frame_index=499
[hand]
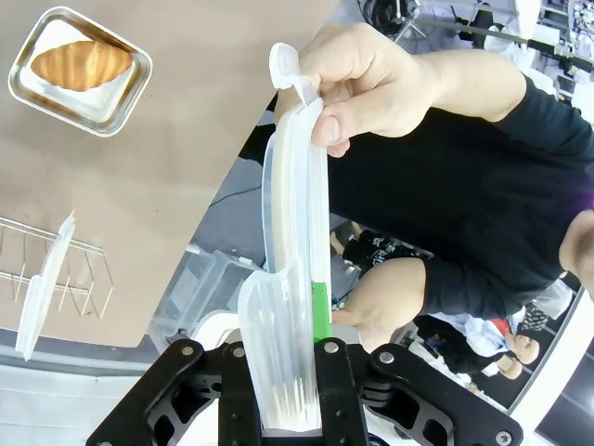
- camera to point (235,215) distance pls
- 6.2 ft
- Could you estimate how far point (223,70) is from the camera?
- 1.7 ft
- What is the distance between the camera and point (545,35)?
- 8.5 ft
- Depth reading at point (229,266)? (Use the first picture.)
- 6.5 ft
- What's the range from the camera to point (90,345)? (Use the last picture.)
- 5.1 ft
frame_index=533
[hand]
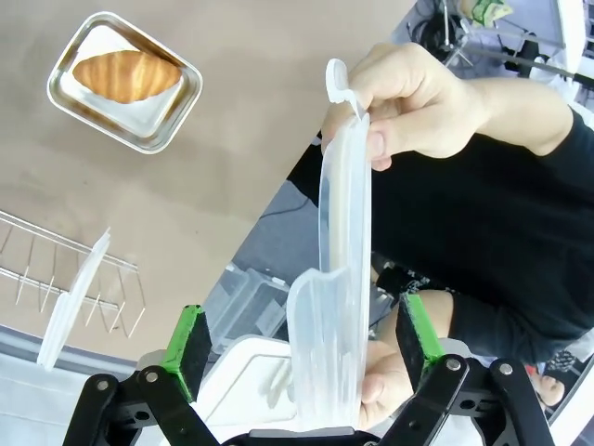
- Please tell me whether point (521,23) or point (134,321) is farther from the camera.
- point (521,23)
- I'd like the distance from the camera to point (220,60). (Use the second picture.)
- 1.5 ft
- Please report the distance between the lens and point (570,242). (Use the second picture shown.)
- 1.3 ft
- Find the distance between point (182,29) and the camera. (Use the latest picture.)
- 1.3 ft
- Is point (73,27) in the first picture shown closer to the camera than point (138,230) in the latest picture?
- yes
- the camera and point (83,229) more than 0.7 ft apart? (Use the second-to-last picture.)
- yes
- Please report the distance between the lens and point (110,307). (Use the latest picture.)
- 1.7 ft
